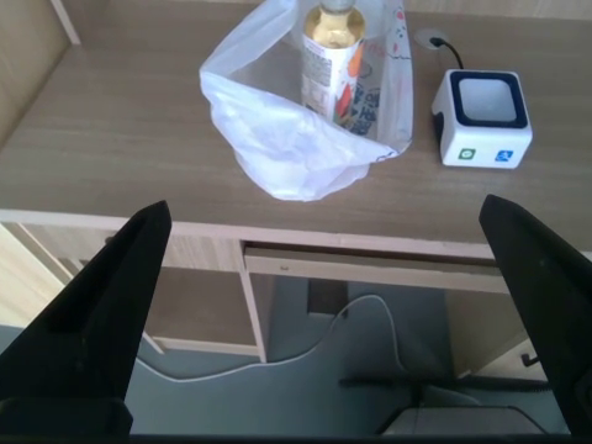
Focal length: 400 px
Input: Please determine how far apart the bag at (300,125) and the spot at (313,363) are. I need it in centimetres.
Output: The 3D distance between the bag at (300,125) and the spot at (313,363) comes to 82.4 centimeters.
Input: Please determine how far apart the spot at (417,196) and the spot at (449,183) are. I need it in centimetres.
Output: The 3D distance between the spot at (417,196) and the spot at (449,183) comes to 5.0 centimeters.
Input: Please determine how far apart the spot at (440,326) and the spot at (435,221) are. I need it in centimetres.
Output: The 3D distance between the spot at (440,326) and the spot at (435,221) comes to 77.4 centimeters.
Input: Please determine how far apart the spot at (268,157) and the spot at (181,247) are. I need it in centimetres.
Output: The 3D distance between the spot at (268,157) and the spot at (181,247) comes to 20.5 centimeters.
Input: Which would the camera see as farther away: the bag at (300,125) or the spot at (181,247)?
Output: Measured from the camera, the farther of the bag at (300,125) and the spot at (181,247) is the spot at (181,247).
